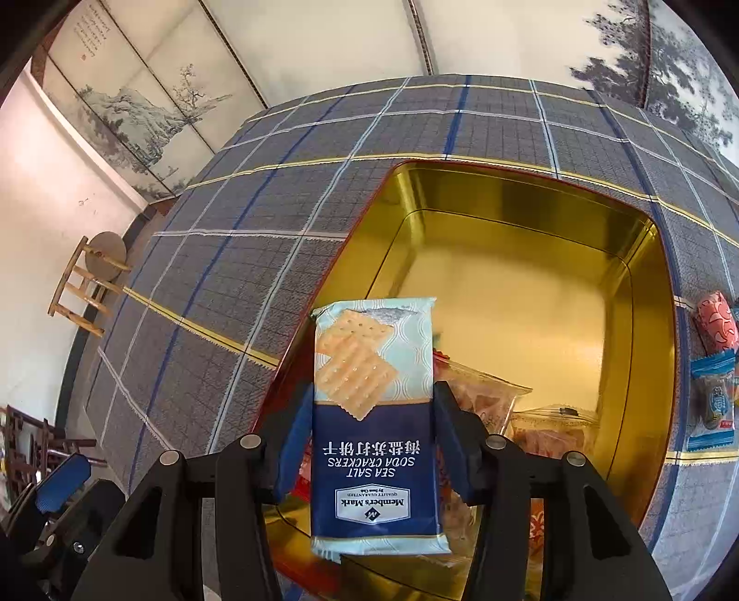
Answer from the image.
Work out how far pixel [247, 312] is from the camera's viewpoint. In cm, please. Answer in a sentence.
In this image, the depth of pixel [247, 312] is roughly 21.4 cm.

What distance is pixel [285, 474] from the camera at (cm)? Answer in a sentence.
The camera is separated from pixel [285, 474] by 7.5 cm.

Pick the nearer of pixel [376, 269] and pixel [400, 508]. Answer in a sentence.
Between pixel [376, 269] and pixel [400, 508], the lens is nearest to pixel [400, 508].

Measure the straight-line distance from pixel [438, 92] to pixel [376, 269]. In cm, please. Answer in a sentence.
Measured point to point, pixel [438, 92] and pixel [376, 269] are 32.5 cm apart.

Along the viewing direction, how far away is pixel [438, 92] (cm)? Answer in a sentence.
The z-distance from the camera to pixel [438, 92] is 30.7 cm.

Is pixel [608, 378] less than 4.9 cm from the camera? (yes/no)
No

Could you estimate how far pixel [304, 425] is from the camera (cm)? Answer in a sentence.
Pixel [304, 425] lies at roughly 10.0 cm from the camera.

